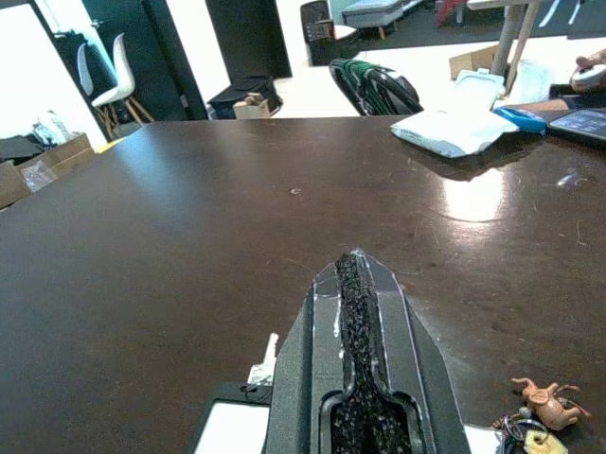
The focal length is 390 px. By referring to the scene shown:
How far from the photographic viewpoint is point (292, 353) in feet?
0.251

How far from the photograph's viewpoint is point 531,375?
0.265m

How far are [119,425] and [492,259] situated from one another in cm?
34.6

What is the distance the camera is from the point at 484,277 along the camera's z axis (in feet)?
1.121

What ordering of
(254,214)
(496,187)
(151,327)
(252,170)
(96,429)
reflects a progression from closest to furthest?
(96,429) < (151,327) < (496,187) < (254,214) < (252,170)

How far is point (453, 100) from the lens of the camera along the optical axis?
57.4 centimetres

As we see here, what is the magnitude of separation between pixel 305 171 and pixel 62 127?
1.733 meters

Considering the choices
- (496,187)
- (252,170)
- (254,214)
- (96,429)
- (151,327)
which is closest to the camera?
(96,429)

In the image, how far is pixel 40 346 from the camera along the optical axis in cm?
39.4

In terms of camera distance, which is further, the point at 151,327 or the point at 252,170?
the point at 252,170

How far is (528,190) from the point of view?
1.408 ft

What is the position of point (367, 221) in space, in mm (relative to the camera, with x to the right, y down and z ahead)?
(70, -10, 446)

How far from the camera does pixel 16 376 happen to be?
36.7 centimetres

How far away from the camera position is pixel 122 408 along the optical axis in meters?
0.312

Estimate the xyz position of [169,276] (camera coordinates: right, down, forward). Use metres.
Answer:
(-0.156, 0.052, 0.440)

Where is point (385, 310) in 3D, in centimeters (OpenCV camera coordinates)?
(1.7, 1.7, 8.2)

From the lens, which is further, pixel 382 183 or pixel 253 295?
pixel 382 183

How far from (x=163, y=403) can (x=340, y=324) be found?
0.931 feet

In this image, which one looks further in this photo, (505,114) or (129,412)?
(505,114)

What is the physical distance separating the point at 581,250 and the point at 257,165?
45.2 centimetres

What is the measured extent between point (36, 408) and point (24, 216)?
0.476m

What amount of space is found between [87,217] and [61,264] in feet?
0.399

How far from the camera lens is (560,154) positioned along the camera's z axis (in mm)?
474
